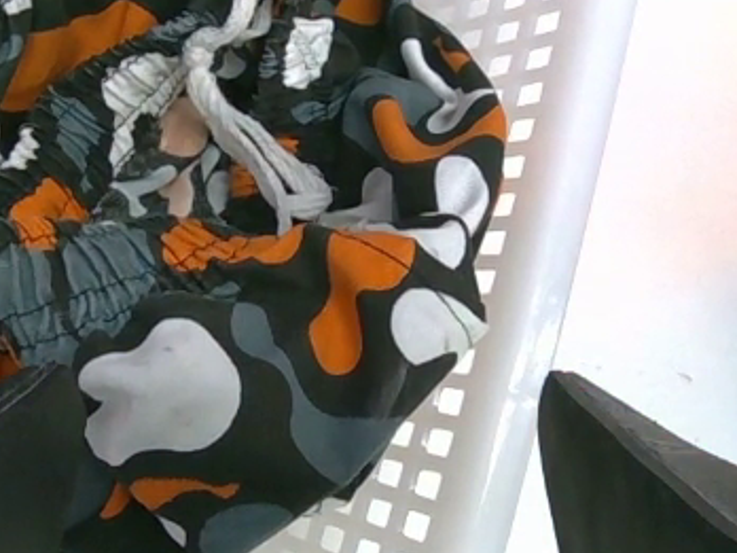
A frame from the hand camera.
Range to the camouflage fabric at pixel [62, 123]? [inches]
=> 8.6 inches from the camera.
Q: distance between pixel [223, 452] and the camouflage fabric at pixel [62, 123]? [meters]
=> About 0.094 meters.
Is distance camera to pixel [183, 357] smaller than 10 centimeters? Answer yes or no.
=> No.
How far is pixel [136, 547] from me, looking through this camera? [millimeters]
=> Close to 187 millimeters.
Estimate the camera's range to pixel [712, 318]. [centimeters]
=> Roughly 39.3 centimeters.
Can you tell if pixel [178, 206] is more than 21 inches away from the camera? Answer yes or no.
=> No.
